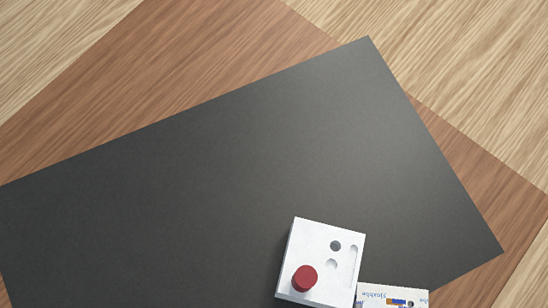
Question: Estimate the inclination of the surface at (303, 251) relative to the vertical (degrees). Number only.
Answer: 90

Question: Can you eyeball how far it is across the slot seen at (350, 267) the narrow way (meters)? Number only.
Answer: 0.01

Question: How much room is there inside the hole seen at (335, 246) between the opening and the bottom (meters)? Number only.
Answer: 0.02

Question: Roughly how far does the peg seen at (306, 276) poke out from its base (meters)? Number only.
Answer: 0.05

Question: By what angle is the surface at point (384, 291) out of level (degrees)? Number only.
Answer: 0

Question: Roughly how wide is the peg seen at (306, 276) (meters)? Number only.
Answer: 0.03

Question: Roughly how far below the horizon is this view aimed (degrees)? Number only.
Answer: 69

